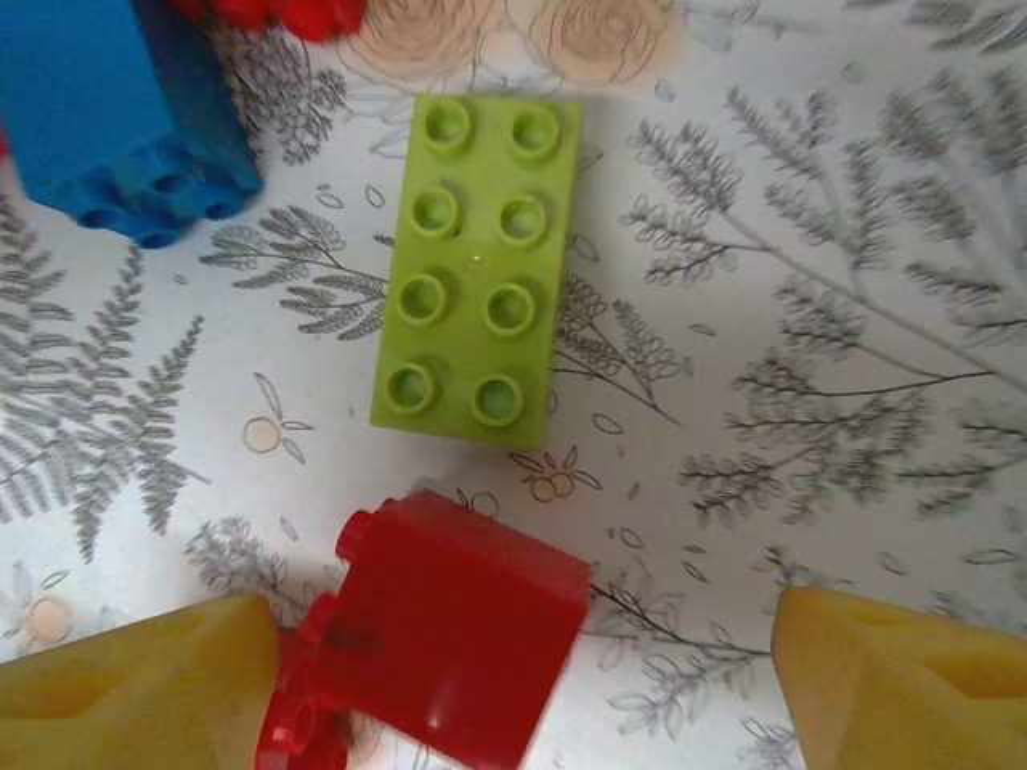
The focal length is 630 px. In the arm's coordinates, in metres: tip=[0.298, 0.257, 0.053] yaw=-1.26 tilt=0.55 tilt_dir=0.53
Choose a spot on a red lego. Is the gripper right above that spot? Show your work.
Red lego: pixel (443, 637)
Going straight down, the gripper lands at: (531, 611)
Offset right in the picture ≈ -0.014 m
Offset up in the picture ≈ -0.004 m
Picture right, in the arm's axes = (cos(yaw), sin(yaw)) = (cos(-1.26), sin(-1.26)) = (0.306, -0.952)
Picture up, in the arm's axes = (-sin(yaw), cos(yaw)) = (0.952, 0.306)
Move = offset right · picture right + offset up · picture up = -0.014 · (0.306, -0.952) + (-0.004) · (0.952, 0.306) = (-0.008, 0.012) m
New position = tip + move = (0.298, 0.257) + (-0.008, 0.012) = (0.290, 0.269) m
Length of the move = √((-0.008)² + 0.012²) = 0.014 m
Lined up (within 0.02 m)? 0.014 < 0.02, so yes
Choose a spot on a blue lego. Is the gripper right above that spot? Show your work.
Blue lego: pixel (119, 119)
Going straight down, the gripper lands at: (531, 611)
Offset right in the picture ≈ -0.072 m
Offset up in the picture ≈ 0.086 m
Picture right, in the arm's axes = (cos(yaw), sin(yaw)) = (cos(-1.26), sin(-1.26)) = (0.306, -0.952)
Picture up, in the arm's axes = (-sin(yaw), cos(yaw)) = (0.952, 0.306)
Move = offset right · picture right + offset up · picture up = -0.072 · (0.306, -0.952) + 0.086 · (0.952, 0.306) = (0.060, 0.095) m
New position = tip + move = (0.298, 0.257) + (0.060, 0.095) = (0.358, 0.352) m
Length of the move = √(0.060² + 0.095²) = 0.112 m
Lined up (within 0.02 m)? 0.112 ≥ 0.02, so no
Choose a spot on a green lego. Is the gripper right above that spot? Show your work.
Green lego: pixel (483, 228)
Going straight down, the gripper lands at: (531, 611)
Offset right in the picture ≈ -0.008 m
Offset up in the picture ≈ 0.067 m
Picture right, in the arm's axes = (cos(yaw), sin(yaw)) = (cos(-1.26), sin(-1.26)) = (0.306, -0.952)
Picture up, in the arm's axes = (-sin(yaw), cos(yaw)) = (0.952, 0.306)
Move = offset right · picture right + offset up · picture up = -0.008 · (0.306, -0.952) + 0.067 · (0.952, 0.306) = (0.061, 0.028) m
New position = tip + move = (0.298, 0.257) + (0.061, 0.028) = (0.359, 0.285) m
Length of the move = √(0.061² + 0.028²) = 0.067 m
Lined up (within 0.02 m)? 0.067 ≥ 0.02, so no
